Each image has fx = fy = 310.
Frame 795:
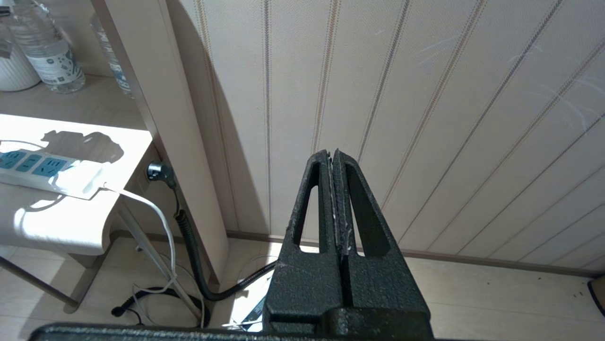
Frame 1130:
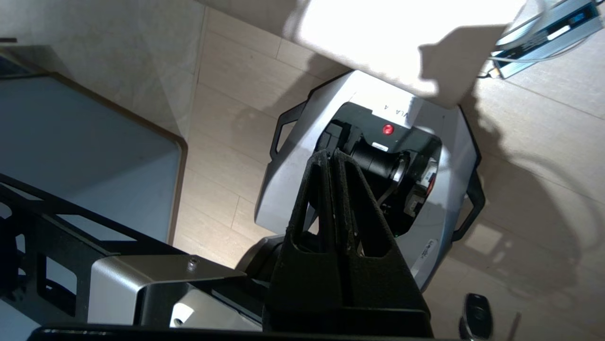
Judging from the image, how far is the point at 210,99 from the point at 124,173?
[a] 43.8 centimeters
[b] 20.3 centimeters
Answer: [a]
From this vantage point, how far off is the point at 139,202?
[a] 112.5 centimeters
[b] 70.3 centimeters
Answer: [a]
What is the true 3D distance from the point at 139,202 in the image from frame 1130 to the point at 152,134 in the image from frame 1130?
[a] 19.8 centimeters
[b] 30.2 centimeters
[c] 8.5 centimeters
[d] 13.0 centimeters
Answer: [b]
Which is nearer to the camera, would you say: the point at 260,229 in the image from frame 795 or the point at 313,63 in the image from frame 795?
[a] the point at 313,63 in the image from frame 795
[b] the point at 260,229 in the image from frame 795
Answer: [a]
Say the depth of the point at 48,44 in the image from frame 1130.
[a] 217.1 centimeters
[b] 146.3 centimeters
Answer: [b]
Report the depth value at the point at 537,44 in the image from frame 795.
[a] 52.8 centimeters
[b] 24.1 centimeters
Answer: [a]
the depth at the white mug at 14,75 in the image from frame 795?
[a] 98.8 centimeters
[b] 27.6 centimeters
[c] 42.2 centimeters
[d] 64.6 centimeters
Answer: [d]
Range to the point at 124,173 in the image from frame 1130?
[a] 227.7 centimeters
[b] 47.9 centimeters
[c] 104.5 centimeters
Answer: [c]
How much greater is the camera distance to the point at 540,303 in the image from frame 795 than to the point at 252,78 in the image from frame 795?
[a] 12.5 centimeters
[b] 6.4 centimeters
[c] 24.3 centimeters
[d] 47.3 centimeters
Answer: [d]
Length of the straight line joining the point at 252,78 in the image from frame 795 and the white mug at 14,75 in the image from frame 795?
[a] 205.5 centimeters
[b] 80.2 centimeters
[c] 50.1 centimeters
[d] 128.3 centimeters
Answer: [c]
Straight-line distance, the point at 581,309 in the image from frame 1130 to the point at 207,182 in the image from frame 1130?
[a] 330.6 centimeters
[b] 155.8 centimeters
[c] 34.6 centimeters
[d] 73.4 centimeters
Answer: [b]
